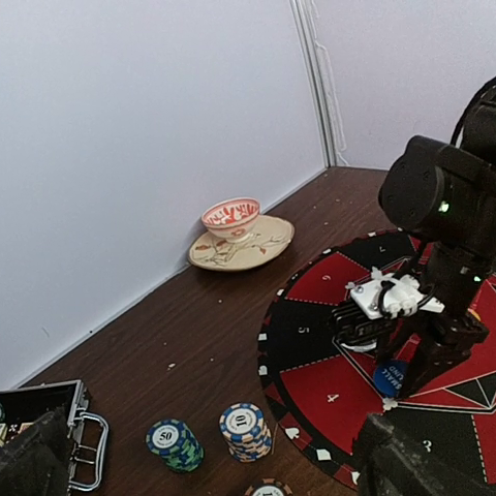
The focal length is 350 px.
- TCP to the blue disc at (389, 374) along tool axis: 180 millimetres.
- the blue disc at (389, 374) side relative to gripper (left/right): Right.
